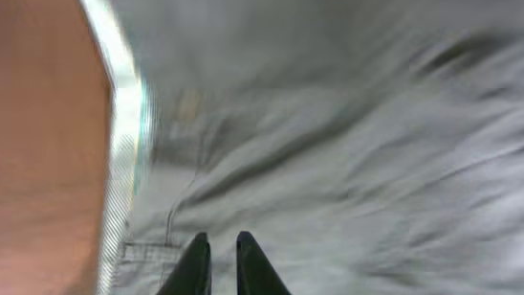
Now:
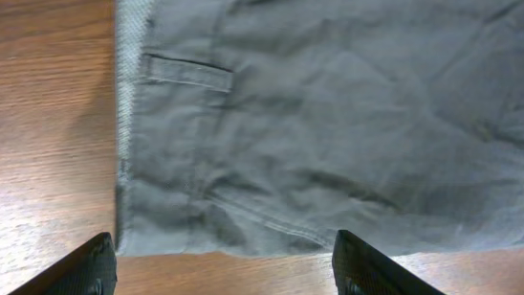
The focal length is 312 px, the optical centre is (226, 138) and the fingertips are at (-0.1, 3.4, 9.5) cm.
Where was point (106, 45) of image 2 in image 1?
[93, 236]
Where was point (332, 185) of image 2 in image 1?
out of view
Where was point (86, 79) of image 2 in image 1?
[77, 262]
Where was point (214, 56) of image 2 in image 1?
[168, 238]
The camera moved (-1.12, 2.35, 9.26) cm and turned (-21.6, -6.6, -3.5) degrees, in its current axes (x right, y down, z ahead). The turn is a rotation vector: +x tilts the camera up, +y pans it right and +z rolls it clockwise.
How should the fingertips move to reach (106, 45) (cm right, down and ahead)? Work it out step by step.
Match in image 1: (93, 236)
Lens distortion: small
Corrected for the turn = (93, 236) rotated by (21.6, 6.6, 3.5) degrees = (136, 107)
Parallax in y = 107 - 45 = 62 px
Pixels from centre = 107 - 138 = -31 px
Depth = (focal length * move down - pixels from centre * move ahead) / parallax = (312 * 2.35 - (-31) * 9.26) / 62 = (733.2 - (-287.06)) / 62 = 1020.26 / 62 = 16.5 cm
Right of the camera = (x - centre x) * depth / focal length = (106 - 226) * 16.5 / 312 = -6.3 cm
Down from the camera = (y - centre y) * depth / focal length = (45 - 138) * 16.5 / 312 = -4.9 cm
From the fingertips = (right, down, depth) - fingertips = (-6.3, -4.9, 16.5) - (-0.1, 3.4, 9.5) = (-6.2, -8.3, 7.0) cm
Between the fingers? no
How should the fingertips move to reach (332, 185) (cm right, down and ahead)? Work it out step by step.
Match in image 1: out of view, so can't triangulate
Estimated depth ~ 18.3 cm
Right of the camera = (x - centre x) * depth / focal length = (332 - 226) * 18.3 / 312 = 6.2 cm
Down from the camera = (y - centre y) * depth / focal length = (185 - 138) * 18.3 / 312 = 2.8 cm
From the fingertips = (right, down, depth) - fingertips = (6.2, 2.8, 18.3) - (-0.1, 3.4, 9.5) = (6.3, -0.6, 8.8) cm
Between the fingers? no
